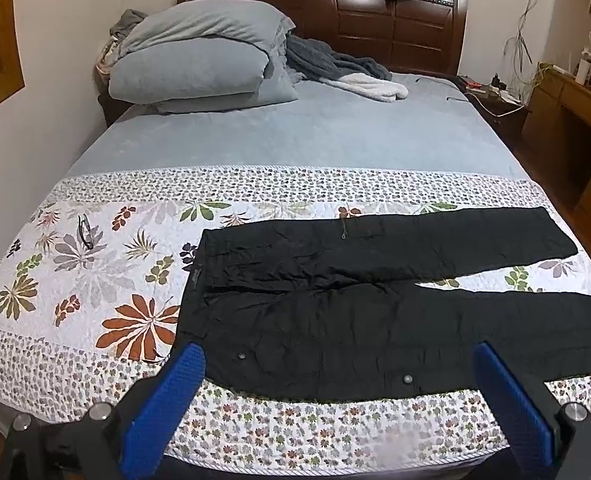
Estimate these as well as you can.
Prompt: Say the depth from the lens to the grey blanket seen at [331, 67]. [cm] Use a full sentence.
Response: Seen from the camera, the grey blanket seen at [331, 67] lies at a depth of 144.0 cm.

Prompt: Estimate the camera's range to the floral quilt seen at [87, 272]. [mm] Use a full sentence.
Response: From the viewpoint of this photo, the floral quilt seen at [87, 272] is 647 mm away.

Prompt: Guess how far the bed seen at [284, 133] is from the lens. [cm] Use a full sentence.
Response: Measured from the camera, the bed seen at [284, 133] is 112.3 cm away.

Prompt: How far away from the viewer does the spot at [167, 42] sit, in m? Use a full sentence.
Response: In camera coordinates, the spot at [167, 42] has a depth of 1.091 m.

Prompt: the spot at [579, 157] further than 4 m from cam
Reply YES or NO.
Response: NO.

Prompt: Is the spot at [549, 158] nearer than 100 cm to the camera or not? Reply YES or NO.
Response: NO.

